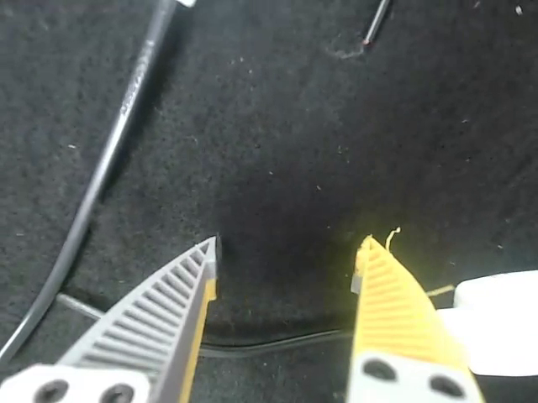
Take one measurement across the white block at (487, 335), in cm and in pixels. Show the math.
Actual size ≈ 3.2 cm
Edges: (487, 276), (487, 375)
Size in the image = 375 - 276 = 99 px
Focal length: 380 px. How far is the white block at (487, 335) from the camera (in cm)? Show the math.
Distance = focal length × actual size / size in the image = 380 × 3.2 / 99 = 12.3 cm
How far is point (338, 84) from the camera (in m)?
0.108
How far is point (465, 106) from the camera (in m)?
0.112
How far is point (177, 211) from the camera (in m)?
0.119
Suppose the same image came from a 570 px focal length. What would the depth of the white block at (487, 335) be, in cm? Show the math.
Distance = focal length × actual size / size in the image = 570 × 3.2 / 99 = 18.4 cm
